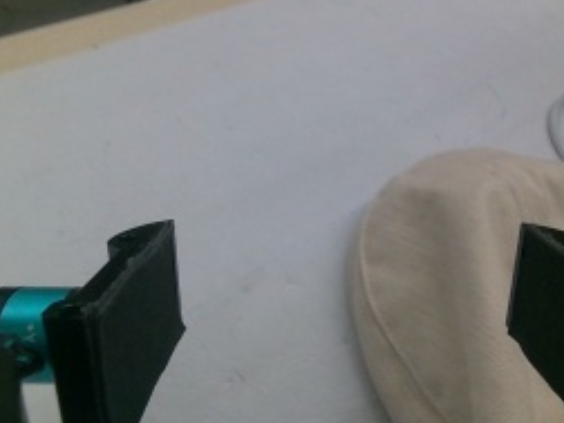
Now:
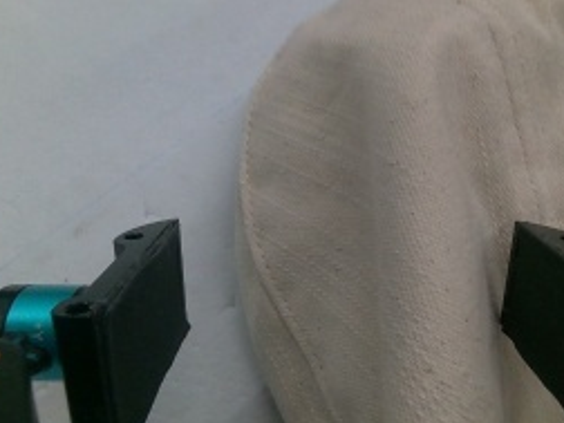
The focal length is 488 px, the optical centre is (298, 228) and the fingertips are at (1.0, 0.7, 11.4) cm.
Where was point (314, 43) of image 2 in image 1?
[410, 189]
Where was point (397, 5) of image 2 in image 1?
[459, 173]
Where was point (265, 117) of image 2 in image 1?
[377, 227]
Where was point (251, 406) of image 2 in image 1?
[361, 405]
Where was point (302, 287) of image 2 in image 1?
[403, 323]
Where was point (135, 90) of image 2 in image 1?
[276, 206]
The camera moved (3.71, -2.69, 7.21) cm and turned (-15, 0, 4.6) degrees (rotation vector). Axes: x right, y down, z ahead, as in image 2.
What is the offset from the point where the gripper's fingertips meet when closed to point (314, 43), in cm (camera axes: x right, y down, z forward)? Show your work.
Match in image 1: (410, 189)
Lens distortion: small
Without the rotation = (410, 189) rotated by (15, 0, -4.6) degrees = (408, 45)
Shift in x = 408 - 314 = 94 px
Pixels from centre = 408 - 298 = 110 px
Depth = (focal length * move right - pixels from centre * move ahead) / shift = (488 * 3.71 - 110 * 7.21) / 94 = (1810.48 - 793.1) / 94 = 1017.38 / 94 = 10.8 cm
Right of the camera = (x - centre x) * depth / focal length = (314 - 298) * 10.8 / 488 = 0.4 cm
Down from the camera = (y - centre y) * depth / focal length = (43 - 228) * 10.8 / 488 = -4.1 cm
From the fingertips = (right, down, depth) - fingertips = (0.4, -4.1, 10.8) - (1.0, 0.7, 11.4) = (-0.6, -4.8, -0.6) cm
Is that point where the fingertips would close? no
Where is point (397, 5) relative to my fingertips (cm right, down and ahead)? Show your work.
Match in image 1: (459, 173)
Lens distortion: small
Without the rotation = (459, 173) rotated by (15, 0, -4.6) degrees = (460, 22)
Shift in x = 460 - 397 = 63 px
Pixels from centre = 460 - 298 = 162 px
Depth = (focal length * move right - pixels from centre * move ahead) / shift = (488 * 3.71 - 162 * 7.21) / 63 = (1810.48 - 1168.02) / 63 = 642.46 / 63 = 10.2 cm
Right of the camera = (x - centre x) * depth / focal length = (397 - 298) * 10.2 / 488 = 2.1 cm
Down from the camera = (y - centre y) * depth / focal length = (5 - 228) * 10.2 / 488 = -4.7 cm
From the fingertips = (right, down, depth) - fingertips = (2.1, -4.7, 10.2) - (1.0, 0.7, 11.4) = (1.1, -5.4, -1.2) cm
Is that point where the fingertips would close? no
